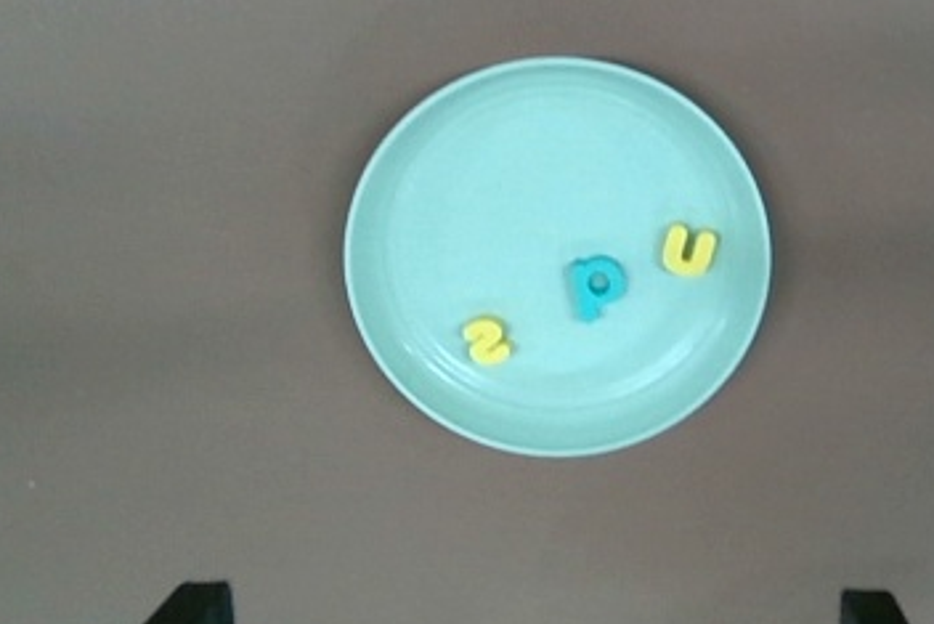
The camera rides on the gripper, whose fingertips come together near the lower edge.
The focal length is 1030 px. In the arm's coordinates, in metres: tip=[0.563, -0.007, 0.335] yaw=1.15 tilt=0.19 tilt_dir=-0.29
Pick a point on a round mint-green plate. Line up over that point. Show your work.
Round mint-green plate: pixel (534, 168)
Where the gripper would land: (564, 149)
Offset right in the picture ≈ -0.014 m
Offset up in the picture ≈ -0.008 m
Picture right, in the arm's axes = (cos(yaw), sin(yaw)) = (cos(1.15), sin(1.15)) = (0.408, 0.913)
Picture up, in the arm's axes = (-sin(yaw), cos(yaw)) = (-0.913, 0.408)
Move = offset right * picture right + offset up * picture up = -0.014 * (0.408, 0.913) + (-0.008) * (-0.913, 0.408) = (0.002, -0.016) m
Target = tip + move = (0.563, -0.007) + (0.002, -0.016) = (0.565, -0.023) m
Distance to move = sqrt(0.002^2 + (-0.016)^2) = 0.016 m
Lined up before the move (within 0.02 m)? 0.016 < 0.02, so yes
